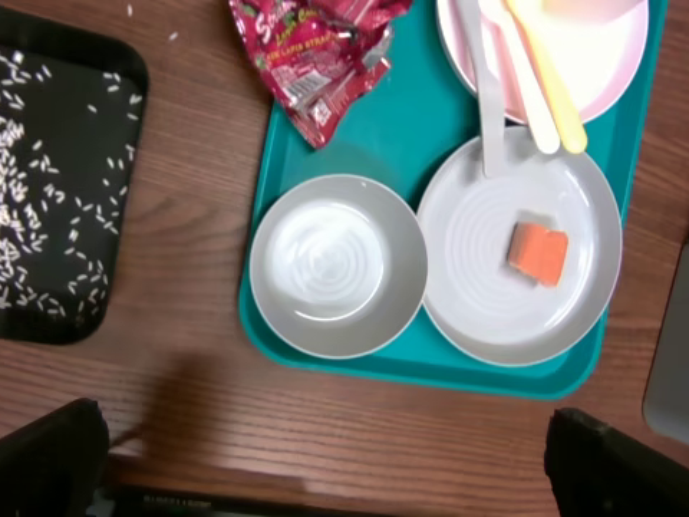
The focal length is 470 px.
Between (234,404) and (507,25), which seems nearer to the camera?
(234,404)

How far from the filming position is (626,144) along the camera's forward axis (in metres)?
0.40

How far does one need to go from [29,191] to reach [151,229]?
0.258ft

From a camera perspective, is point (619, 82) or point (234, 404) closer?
point (234, 404)

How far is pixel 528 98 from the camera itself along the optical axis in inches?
13.87

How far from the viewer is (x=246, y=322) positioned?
0.32m

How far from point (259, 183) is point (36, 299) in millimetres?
166

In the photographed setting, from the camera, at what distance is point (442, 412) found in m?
0.38

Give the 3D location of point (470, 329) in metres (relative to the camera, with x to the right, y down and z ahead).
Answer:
(0.100, 0.057, 0.377)

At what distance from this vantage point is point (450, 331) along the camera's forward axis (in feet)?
1.20

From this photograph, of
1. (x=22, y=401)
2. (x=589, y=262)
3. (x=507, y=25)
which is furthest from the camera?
(x=589, y=262)

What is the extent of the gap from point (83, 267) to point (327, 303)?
0.17 metres

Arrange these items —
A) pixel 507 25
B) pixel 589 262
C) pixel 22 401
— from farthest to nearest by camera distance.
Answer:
pixel 589 262
pixel 507 25
pixel 22 401

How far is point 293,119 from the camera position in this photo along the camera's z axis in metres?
0.33

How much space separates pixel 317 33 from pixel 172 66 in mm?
102

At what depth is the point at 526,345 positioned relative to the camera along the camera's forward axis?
1.272 feet

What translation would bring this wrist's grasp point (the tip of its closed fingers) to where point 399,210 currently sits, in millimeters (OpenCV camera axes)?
(42, -67, 226)

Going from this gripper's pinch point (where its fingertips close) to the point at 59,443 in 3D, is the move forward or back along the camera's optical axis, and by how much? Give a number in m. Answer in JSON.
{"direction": "back", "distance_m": 0.018}

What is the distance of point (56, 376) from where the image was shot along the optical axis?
0.31 meters

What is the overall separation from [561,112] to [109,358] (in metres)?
0.37

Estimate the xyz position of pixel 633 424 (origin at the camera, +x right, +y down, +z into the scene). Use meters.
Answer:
(0.265, 0.152, 0.433)

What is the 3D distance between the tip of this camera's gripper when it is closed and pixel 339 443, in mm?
287

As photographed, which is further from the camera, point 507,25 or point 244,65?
point 507,25

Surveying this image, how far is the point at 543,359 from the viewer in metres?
0.38

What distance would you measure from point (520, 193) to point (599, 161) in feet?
0.28

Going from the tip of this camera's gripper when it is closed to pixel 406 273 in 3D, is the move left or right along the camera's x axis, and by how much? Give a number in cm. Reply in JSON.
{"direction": "right", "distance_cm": 4.9}

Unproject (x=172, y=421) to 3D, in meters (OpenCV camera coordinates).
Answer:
(-0.123, 0.116, 0.327)
